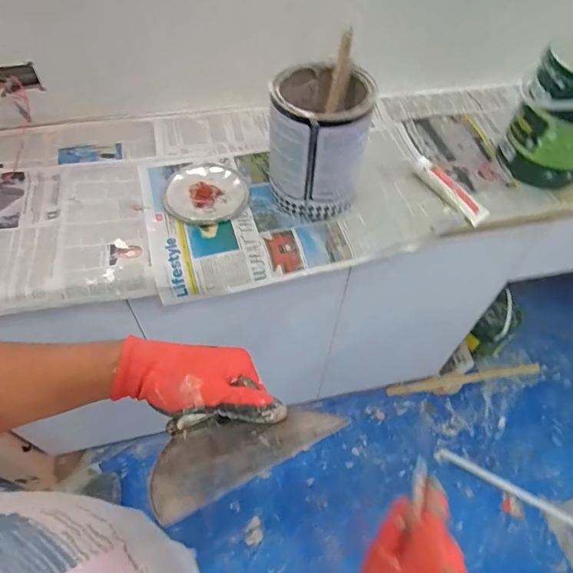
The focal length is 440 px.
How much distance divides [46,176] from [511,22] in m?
1.03

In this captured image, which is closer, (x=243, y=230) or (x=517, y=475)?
(x=243, y=230)

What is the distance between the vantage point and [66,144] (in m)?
0.90

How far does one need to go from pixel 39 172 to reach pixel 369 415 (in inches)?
47.02

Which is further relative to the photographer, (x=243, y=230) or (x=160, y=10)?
(x=160, y=10)

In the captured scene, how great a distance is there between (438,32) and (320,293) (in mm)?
683

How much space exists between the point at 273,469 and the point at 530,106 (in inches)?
47.11

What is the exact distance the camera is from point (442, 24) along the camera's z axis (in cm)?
101.2

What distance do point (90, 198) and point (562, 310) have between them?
70.53 inches

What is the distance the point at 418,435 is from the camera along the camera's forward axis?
4.819 ft

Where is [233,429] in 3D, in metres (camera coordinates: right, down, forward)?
(-0.042, 0.115, 0.353)

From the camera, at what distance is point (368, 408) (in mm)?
1505

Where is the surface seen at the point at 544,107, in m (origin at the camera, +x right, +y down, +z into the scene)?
(0.440, -0.304, 0.748)

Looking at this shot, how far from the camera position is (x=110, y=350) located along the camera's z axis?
0.38m

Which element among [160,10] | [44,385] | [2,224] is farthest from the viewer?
[160,10]

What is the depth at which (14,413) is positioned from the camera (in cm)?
35.4

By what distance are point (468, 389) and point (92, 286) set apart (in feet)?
4.37

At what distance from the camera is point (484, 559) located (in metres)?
1.25

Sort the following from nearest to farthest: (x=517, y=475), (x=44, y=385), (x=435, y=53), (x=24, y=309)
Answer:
1. (x=44, y=385)
2. (x=24, y=309)
3. (x=435, y=53)
4. (x=517, y=475)

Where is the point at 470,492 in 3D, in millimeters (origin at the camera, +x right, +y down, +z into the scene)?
(575, 645, 1374)

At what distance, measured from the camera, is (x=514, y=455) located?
1.45 m

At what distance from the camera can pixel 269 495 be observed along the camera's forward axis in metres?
1.33

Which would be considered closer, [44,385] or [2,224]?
[44,385]
